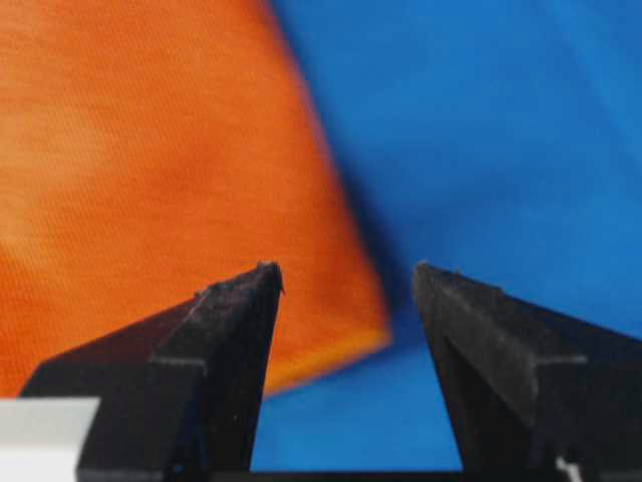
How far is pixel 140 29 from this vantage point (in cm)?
25.1

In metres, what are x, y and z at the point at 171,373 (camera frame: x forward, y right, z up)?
(0.084, -0.019, -0.016)

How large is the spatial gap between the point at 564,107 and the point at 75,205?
7.18 inches

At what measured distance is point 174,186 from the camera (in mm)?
234

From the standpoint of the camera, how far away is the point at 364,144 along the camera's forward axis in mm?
250

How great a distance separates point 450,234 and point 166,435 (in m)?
0.177

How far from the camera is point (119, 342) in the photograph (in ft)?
0.310

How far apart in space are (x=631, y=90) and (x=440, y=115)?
0.070 metres

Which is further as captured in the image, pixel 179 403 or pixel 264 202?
pixel 264 202

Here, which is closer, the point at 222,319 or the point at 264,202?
the point at 222,319

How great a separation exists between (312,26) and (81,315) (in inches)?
5.64

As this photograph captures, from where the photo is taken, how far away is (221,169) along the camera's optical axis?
0.771ft

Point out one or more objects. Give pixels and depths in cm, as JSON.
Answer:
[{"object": "towel", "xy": [150, 151], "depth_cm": 23.8}]

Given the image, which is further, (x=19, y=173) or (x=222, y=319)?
(x=19, y=173)

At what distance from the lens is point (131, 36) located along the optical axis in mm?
250

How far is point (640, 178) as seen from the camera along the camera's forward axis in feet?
0.763

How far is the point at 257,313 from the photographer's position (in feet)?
0.401

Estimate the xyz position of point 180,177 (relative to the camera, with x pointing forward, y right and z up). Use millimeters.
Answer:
(235, -49, 26)
